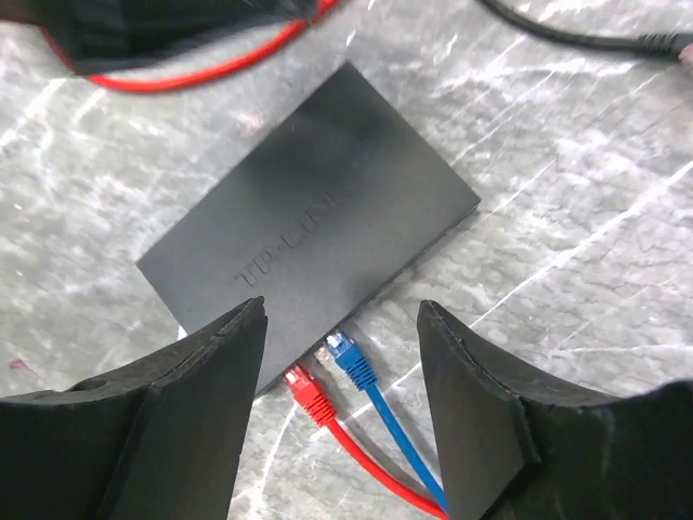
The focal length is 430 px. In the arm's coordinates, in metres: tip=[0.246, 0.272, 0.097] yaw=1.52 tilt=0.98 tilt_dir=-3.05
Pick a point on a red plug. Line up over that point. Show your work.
Red plug: at (309, 394)
Spot straight below the gripper: (379, 305)
Gap right in the image ≈ -0.035 m
Gap up in the image ≈ -0.046 m
Image right, in the arm's axes = (cos(yaw), sin(yaw)) = (cos(1.52), sin(1.52)) = (0.051, 0.999)
Image up, in the arm's axes = (-sin(yaw), cos(yaw)) = (-0.999, 0.051)
Move = gap right × image right + gap up × image up = -0.035 × (0.051, 0.999) + (-0.046) × (-0.999, 0.051) = (0.044, -0.037) m
New position = tip + move = (0.246, 0.272) + (0.044, -0.037) = (0.290, 0.235) m
Length of the move = √(0.044² + (-0.037)²) = 0.057 m
Lined up before the move (within 0.02 m)? 0.057 ≥ 0.02, so no
